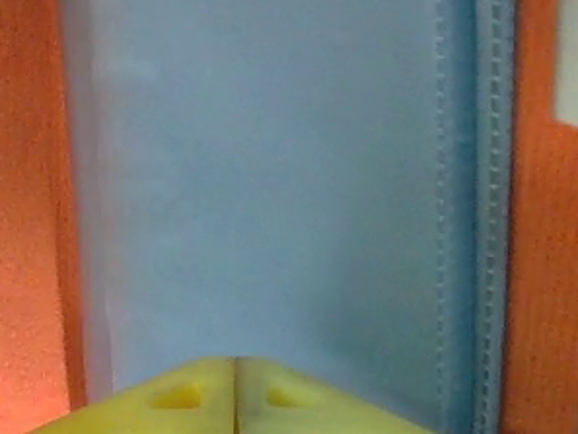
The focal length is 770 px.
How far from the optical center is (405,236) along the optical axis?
95 millimetres

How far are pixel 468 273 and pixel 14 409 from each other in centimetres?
8.5

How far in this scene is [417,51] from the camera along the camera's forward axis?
8.9 cm

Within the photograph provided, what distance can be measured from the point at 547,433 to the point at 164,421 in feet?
0.159

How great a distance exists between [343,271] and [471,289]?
0.054ft

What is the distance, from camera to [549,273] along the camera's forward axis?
0.302 ft

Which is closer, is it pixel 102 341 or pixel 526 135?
pixel 526 135

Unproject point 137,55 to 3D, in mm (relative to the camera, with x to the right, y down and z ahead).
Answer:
(-23, -25, 113)

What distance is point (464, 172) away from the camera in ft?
0.297

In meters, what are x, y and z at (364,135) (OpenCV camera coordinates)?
(0.009, -0.010, 0.095)

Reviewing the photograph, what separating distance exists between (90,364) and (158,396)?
0.202 feet

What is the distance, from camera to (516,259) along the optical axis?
0.093m

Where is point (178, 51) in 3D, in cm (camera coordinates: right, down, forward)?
(-1.6, -2.4, 10.9)

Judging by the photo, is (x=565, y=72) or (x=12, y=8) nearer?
(x=565, y=72)

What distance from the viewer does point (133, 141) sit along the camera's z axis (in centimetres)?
11.9

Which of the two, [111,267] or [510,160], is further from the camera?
[111,267]

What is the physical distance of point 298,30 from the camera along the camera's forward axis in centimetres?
9.7

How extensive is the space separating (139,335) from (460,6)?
2.97 inches

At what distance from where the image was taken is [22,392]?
136mm

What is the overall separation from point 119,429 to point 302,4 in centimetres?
5.5

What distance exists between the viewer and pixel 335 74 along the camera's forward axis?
3.76 inches
